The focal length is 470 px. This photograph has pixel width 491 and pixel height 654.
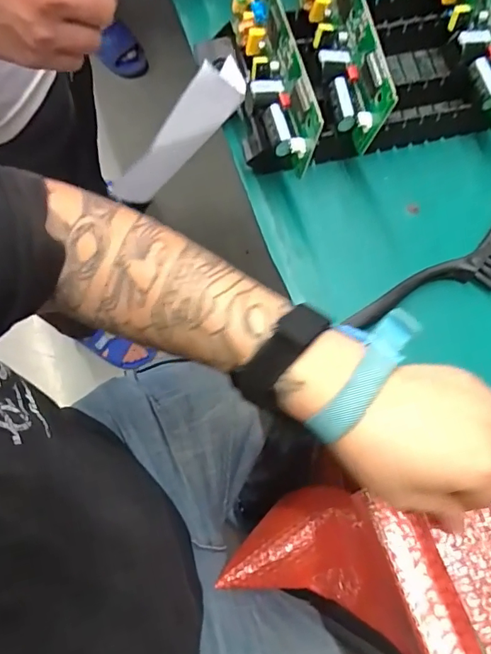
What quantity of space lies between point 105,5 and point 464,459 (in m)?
0.36

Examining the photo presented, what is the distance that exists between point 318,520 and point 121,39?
1.52 metres

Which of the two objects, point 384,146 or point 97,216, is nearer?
point 97,216

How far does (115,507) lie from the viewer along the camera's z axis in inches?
12.01

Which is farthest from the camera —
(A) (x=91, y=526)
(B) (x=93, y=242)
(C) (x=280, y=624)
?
(C) (x=280, y=624)

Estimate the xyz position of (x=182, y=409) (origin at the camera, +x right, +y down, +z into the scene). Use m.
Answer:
(-0.076, 0.102, 0.553)

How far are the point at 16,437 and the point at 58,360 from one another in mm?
954

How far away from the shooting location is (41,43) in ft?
1.16

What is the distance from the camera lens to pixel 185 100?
1.412ft

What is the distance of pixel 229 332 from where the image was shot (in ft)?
0.93

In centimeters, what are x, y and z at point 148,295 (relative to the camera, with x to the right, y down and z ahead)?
(-6.0, -1.6, 29.7)

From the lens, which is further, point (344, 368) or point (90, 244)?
point (90, 244)

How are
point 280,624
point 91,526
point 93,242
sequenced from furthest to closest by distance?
point 280,624 > point 93,242 > point 91,526

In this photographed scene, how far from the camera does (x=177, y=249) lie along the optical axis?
31.0 cm

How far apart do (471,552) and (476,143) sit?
0.37 m

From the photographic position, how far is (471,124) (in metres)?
0.47

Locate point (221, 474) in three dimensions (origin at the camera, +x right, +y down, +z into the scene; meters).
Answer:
(-0.030, 0.184, 0.553)

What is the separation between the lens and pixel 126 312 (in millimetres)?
307

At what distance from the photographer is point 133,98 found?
59.42 inches

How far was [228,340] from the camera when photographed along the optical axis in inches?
11.20

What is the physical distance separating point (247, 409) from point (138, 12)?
1460mm

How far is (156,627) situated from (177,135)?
40.0 cm

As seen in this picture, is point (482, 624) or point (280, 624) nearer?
point (482, 624)
